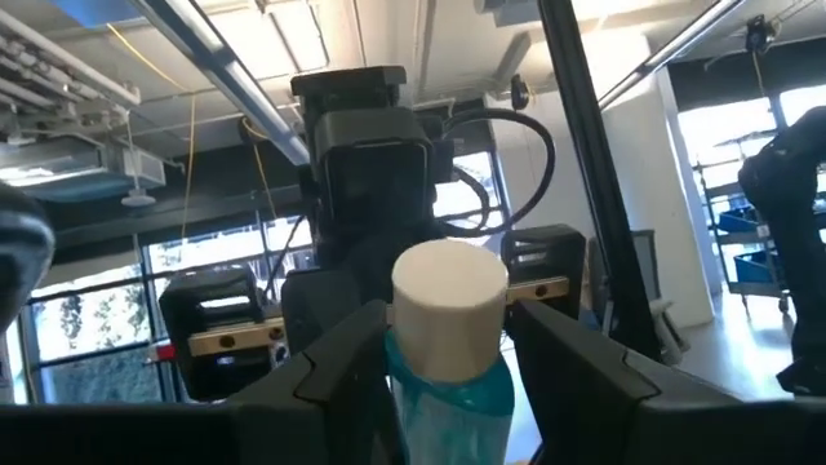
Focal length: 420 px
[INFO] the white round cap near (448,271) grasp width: 0.9 inches
